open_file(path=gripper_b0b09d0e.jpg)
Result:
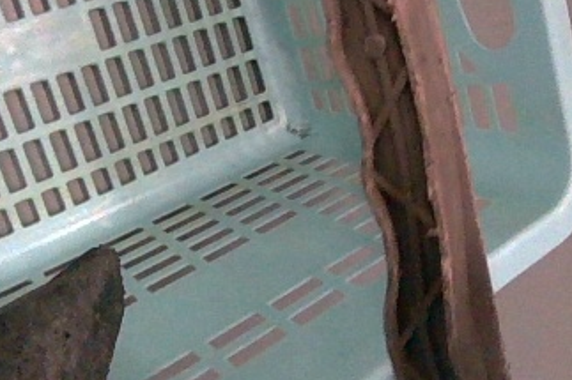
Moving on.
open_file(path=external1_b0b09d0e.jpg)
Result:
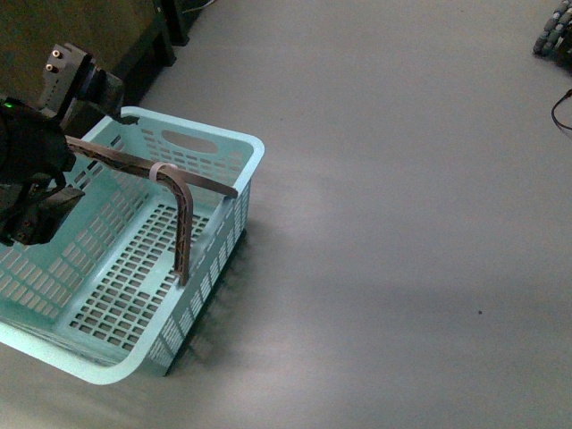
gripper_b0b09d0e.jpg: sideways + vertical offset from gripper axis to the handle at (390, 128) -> 0.1 inches left / 0.5 inches up
